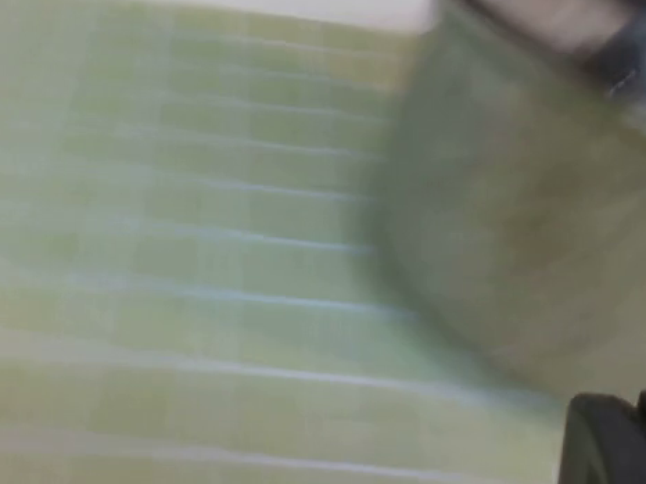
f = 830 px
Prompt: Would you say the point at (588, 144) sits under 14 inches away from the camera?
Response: yes

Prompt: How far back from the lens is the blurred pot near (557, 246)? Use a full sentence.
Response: As far as I can tell, the blurred pot near (557, 246) is 12.2 inches from the camera.

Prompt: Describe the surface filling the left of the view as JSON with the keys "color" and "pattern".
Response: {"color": "light green", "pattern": "pale lines"}

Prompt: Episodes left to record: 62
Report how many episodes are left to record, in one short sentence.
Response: There are 62 episodes left to record.

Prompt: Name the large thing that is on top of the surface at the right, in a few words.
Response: A blurry pot

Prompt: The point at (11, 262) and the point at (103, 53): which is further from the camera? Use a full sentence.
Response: Depth comparison of the point at (11, 262) and the point at (103, 53): the farther is the point at (103, 53).

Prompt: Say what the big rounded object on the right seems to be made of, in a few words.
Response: Dull grey metal

